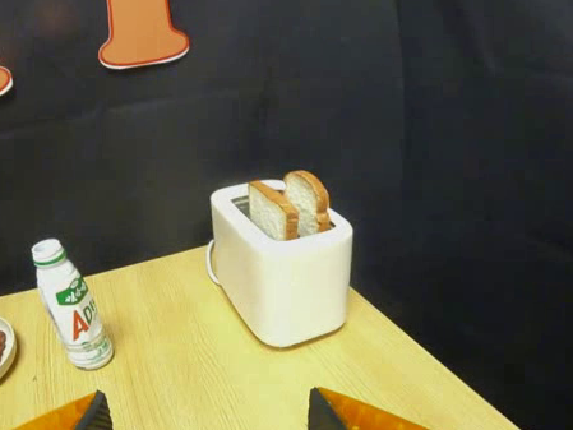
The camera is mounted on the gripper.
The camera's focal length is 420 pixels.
Euclidean distance the spot at <347, 163> to the tabletop at <211, 388> (centimetres): 62.6
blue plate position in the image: Blue plate not visible.
